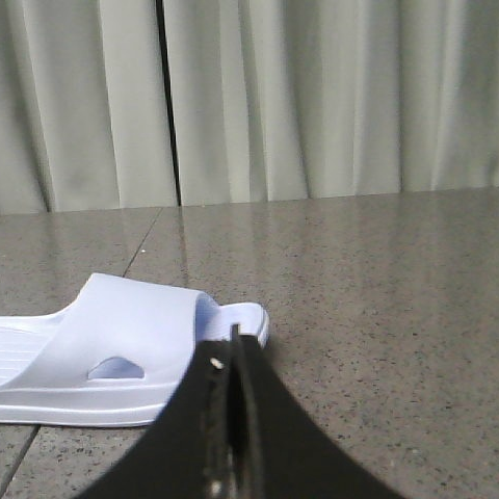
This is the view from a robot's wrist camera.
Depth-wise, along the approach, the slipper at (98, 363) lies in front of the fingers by 14 centimetres.
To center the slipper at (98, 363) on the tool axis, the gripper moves 7 centimetres to the left and 9 centimetres down.
